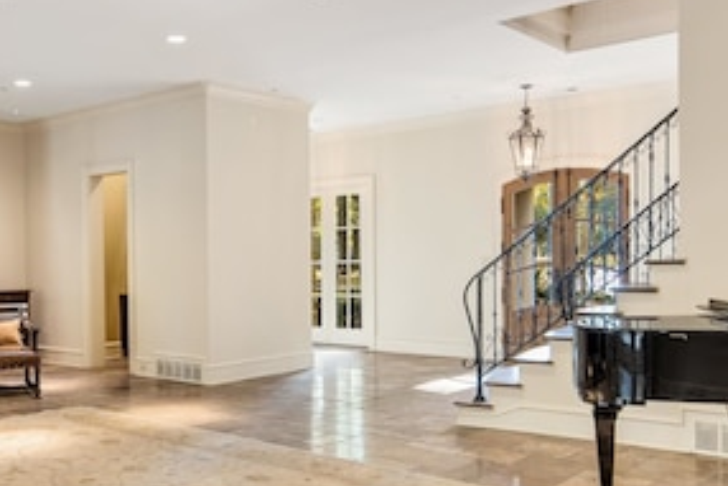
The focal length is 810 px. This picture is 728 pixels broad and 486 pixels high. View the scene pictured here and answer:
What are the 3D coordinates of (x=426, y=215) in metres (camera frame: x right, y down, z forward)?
(0.73, -0.34, 10.54)

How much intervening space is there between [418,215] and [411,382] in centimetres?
306

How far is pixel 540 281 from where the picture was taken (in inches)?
382

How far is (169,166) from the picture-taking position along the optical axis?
8280 millimetres

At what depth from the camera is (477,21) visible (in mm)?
6410

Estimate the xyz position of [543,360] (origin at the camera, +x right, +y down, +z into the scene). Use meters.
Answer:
(1.25, 0.85, 6.12)

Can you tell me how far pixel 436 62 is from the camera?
7644 millimetres

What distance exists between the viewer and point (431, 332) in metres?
10.4

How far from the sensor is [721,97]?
5328 mm

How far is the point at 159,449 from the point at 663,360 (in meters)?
3.02

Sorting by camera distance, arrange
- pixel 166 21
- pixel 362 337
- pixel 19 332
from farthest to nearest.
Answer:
pixel 362 337 > pixel 19 332 > pixel 166 21

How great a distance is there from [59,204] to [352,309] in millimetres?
4221

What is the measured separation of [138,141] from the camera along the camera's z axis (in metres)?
8.59

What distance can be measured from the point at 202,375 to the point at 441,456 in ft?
11.6

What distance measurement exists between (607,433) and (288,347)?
5.31 meters

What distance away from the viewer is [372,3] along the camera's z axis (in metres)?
5.82

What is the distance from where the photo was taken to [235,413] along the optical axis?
634 centimetres

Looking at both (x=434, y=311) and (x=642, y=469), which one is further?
(x=434, y=311)

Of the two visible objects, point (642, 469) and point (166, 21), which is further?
point (166, 21)

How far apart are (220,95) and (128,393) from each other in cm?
311

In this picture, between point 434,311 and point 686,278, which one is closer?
point 686,278

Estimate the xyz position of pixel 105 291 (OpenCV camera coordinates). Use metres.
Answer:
(-3.34, 0.63, 10.01)

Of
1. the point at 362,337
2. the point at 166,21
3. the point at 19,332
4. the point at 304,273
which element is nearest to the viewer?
the point at 166,21
